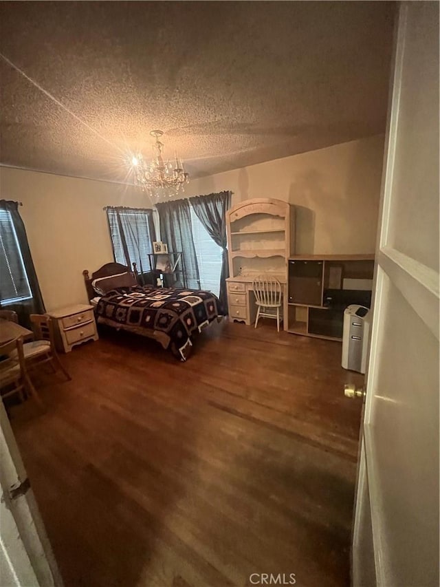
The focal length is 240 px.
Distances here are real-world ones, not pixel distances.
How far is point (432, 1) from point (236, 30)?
1274 mm

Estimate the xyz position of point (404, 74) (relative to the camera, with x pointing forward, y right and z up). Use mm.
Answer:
(525, 407, 481)

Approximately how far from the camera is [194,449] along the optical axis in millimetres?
1729

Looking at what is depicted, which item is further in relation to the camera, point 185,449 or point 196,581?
point 185,449

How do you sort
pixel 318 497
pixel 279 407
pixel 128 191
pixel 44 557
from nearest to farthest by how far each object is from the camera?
pixel 44 557 < pixel 318 497 < pixel 279 407 < pixel 128 191

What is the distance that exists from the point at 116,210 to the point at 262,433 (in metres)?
4.13

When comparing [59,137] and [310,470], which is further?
[59,137]

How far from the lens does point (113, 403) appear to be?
2262 millimetres

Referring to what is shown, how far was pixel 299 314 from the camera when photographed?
149 inches

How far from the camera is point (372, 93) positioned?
1.86 meters

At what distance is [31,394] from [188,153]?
10.4 feet

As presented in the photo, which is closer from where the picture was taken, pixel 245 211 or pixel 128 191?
pixel 245 211

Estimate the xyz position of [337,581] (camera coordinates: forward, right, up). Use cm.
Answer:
(106, 52, -128)

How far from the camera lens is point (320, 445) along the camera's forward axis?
1685 mm

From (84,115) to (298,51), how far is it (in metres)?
1.66

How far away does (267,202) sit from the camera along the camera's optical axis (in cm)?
339

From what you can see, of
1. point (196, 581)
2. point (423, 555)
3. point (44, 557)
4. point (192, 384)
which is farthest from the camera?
point (192, 384)

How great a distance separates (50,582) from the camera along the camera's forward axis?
0.65 m

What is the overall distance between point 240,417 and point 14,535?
5.41ft

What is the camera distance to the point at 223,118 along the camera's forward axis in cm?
214

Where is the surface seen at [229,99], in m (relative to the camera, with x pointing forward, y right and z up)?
(1.84, 0.07, 1.50)

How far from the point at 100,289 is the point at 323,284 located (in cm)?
341

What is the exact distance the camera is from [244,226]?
13.1 feet
